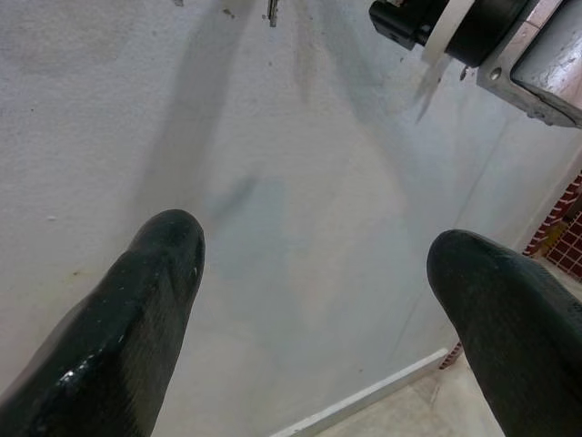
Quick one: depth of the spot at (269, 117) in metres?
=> 0.305
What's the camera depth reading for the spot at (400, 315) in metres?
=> 0.738
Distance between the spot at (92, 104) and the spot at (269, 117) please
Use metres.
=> 0.131
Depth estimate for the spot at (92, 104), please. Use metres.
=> 0.234
